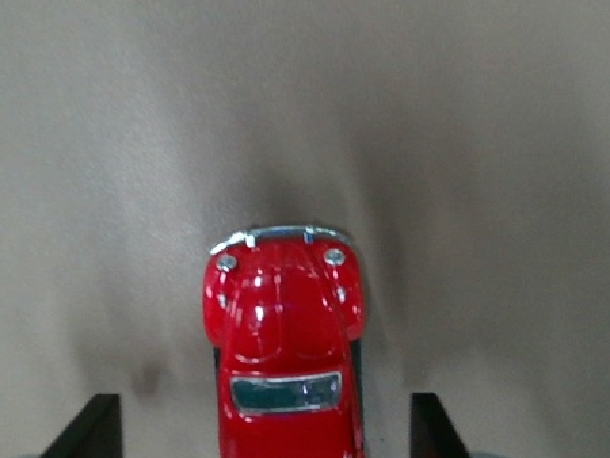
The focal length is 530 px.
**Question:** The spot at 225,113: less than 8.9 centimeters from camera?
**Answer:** No.

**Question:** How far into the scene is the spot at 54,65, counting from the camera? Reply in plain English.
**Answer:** 15.4 centimeters, roughly.

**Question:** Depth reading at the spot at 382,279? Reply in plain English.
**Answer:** 16.2 centimeters, roughly.

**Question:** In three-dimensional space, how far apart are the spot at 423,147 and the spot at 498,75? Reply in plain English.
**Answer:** I'd say 3.1 centimeters.

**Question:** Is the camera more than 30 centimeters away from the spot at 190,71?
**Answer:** No.

